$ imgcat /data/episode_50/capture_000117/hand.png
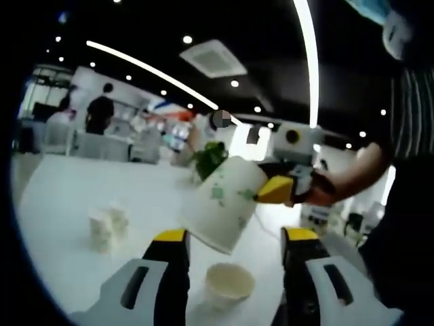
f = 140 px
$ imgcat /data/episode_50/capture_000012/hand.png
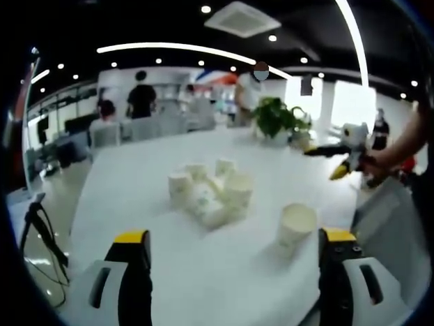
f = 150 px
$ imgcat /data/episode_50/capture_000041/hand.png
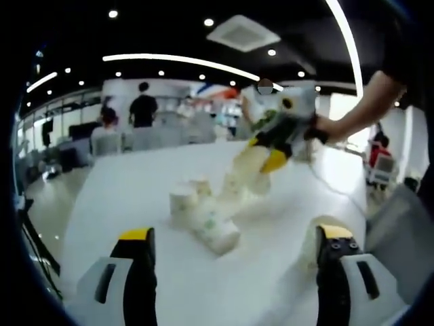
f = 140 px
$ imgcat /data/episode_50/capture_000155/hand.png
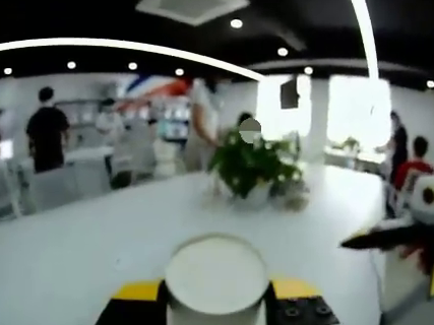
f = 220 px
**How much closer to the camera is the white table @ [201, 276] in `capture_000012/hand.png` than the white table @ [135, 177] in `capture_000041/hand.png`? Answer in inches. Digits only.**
11.8

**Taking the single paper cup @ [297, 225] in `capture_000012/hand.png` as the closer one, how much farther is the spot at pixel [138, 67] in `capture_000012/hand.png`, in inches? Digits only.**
129.6

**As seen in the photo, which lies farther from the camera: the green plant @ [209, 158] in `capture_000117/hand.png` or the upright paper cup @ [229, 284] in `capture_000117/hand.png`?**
green plant

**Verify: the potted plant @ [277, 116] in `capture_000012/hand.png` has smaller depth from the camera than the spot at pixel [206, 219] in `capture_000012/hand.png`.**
No

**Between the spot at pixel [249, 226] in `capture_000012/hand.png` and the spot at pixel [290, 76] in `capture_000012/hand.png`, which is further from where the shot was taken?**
spot at pixel [290, 76] in `capture_000012/hand.png`

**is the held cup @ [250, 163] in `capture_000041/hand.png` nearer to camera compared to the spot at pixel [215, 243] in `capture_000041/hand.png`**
No

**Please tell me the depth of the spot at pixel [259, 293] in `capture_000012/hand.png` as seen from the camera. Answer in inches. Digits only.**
5.8

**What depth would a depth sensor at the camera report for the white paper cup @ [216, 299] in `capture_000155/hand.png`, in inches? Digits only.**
3.2

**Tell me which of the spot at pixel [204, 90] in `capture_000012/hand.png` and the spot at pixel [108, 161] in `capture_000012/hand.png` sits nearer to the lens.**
spot at pixel [108, 161] in `capture_000012/hand.png`

